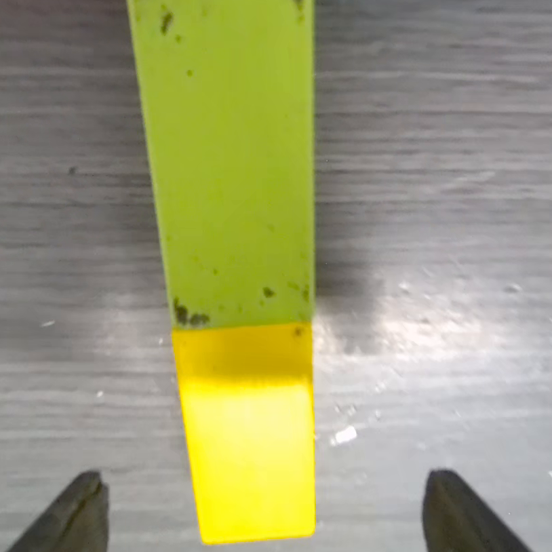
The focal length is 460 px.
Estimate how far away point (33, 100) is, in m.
0.090
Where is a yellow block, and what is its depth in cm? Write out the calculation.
Position in the image: (249, 438)
Opposite edges: (186, 438), (314, 429)
Span in the image = √((314 − 186)² + (438 − 429)²) = 128 px
True span ≈ 2.9 cm
Distance from the camera = focal length × true span / span in the image = 460 × 2.9 / 128 = 10.4 cm
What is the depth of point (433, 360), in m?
0.116
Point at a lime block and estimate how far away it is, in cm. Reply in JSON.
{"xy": [229, 148], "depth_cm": 8.2}
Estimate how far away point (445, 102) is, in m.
0.093
